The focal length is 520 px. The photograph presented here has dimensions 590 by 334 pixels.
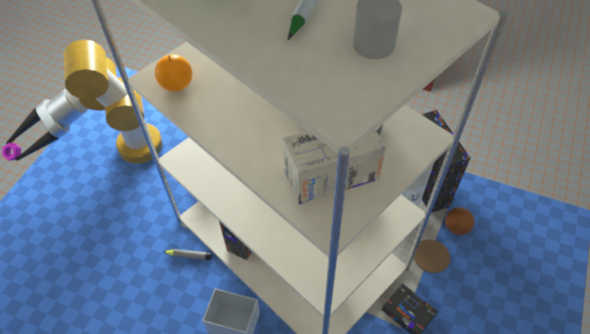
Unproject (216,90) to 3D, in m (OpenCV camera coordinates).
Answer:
(-0.135, -0.131, 0.887)

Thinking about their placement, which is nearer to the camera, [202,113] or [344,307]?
[202,113]

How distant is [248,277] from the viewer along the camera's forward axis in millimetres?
1192

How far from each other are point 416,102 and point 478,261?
5.134 ft

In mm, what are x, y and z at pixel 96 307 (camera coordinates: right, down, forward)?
(-446, 315, 1168)

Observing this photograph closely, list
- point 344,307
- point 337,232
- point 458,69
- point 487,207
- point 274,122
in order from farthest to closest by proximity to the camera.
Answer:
1. point 458,69
2. point 487,207
3. point 344,307
4. point 274,122
5. point 337,232

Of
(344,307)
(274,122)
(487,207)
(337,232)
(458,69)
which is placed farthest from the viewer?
(458,69)

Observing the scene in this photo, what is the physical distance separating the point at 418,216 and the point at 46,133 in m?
0.905

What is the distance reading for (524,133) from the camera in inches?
100.05

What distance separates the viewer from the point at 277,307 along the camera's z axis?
115.0 cm

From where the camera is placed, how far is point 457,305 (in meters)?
1.160

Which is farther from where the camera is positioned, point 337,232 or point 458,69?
point 458,69

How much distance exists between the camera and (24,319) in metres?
1.153

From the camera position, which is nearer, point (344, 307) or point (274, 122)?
point (274, 122)

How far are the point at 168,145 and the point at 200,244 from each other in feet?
1.076

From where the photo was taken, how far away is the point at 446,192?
4.049 ft

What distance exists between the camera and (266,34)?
2.010 ft

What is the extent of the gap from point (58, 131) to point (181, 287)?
0.486 metres

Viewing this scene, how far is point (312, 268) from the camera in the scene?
94.8 cm

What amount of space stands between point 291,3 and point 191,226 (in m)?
0.758

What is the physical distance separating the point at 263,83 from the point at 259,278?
71.6 centimetres

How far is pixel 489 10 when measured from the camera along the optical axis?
2.076ft

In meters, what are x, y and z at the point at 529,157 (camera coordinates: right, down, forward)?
(1.106, -0.044, 2.457)
